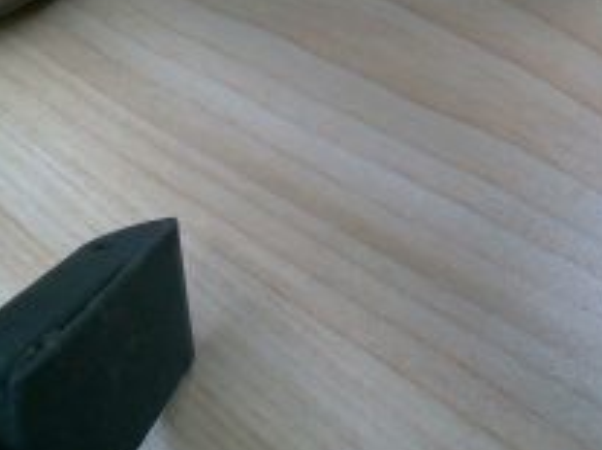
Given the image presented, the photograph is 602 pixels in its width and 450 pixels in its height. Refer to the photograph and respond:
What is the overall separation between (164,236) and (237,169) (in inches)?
2.37

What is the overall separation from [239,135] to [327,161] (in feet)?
0.074

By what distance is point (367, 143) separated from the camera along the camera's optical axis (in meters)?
0.150

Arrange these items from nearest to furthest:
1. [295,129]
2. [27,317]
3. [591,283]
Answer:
[27,317], [591,283], [295,129]

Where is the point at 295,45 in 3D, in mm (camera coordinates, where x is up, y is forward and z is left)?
(47, 165, 1)

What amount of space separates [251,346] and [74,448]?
56 mm

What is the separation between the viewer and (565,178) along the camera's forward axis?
0.448 feet

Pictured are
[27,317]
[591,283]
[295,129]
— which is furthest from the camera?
[295,129]

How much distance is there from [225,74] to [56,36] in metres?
0.049

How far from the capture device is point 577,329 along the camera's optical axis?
12.3 cm

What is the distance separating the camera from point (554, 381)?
12.0 cm

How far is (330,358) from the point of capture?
13.0 centimetres

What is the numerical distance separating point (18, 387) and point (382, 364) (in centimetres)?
7.3

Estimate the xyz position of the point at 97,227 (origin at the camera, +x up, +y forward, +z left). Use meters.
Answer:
(0.000, 0.154, 0.045)

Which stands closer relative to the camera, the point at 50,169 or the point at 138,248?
the point at 138,248

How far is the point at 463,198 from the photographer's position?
139mm

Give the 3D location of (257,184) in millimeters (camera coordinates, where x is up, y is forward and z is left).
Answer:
(10, 150, 9)

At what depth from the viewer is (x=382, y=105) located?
0.153 metres

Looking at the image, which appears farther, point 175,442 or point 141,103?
point 141,103

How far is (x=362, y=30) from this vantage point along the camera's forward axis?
164 mm

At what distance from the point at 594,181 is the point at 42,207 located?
0.416 feet

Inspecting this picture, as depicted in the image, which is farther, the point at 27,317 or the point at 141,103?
the point at 141,103

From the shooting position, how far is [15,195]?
160mm
